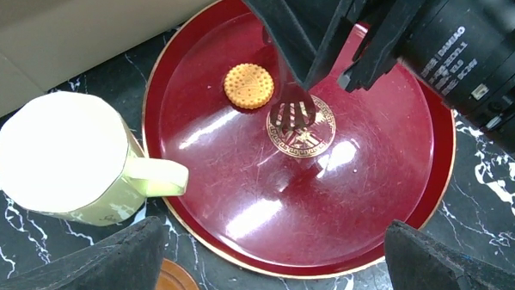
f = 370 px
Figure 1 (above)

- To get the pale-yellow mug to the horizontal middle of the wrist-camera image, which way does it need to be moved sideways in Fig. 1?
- Right.
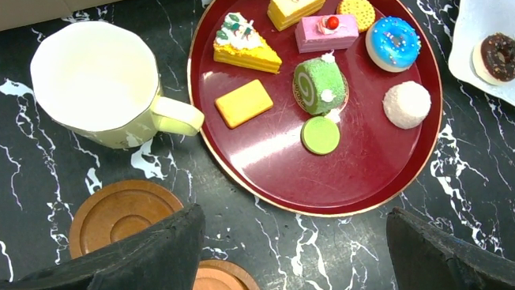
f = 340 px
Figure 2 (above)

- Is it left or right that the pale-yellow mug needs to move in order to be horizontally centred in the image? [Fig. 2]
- Right.
